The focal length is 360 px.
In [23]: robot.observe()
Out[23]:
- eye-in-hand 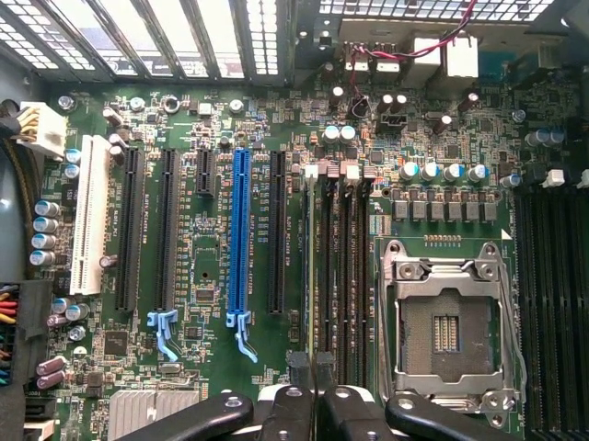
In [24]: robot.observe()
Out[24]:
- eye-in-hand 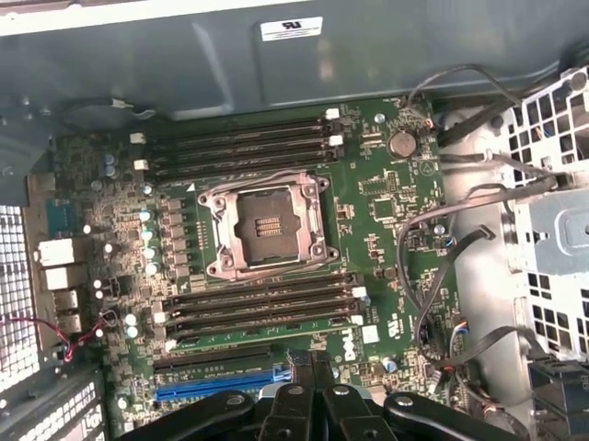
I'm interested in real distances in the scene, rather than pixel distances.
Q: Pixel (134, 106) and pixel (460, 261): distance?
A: 11.3 in
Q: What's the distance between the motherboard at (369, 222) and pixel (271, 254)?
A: 3.3 in
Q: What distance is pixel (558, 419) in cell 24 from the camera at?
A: 8.9 in
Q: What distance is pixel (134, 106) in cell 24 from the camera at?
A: 9.9 in
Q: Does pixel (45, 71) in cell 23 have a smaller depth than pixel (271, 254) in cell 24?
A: yes
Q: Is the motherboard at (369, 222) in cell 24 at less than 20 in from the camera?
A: yes
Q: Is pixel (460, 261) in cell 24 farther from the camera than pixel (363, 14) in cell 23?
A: yes
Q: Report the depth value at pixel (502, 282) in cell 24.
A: 12.2 in
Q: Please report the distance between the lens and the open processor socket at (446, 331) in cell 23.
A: 8.0 in
